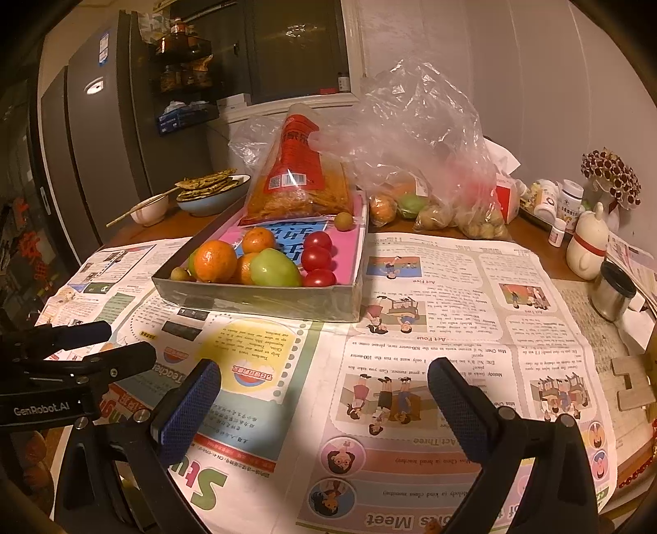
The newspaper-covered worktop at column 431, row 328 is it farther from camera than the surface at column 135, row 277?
No
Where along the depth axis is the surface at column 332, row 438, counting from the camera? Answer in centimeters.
13.9
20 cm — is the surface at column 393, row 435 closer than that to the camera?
Yes
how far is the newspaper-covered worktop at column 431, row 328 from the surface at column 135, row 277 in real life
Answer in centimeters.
41.5
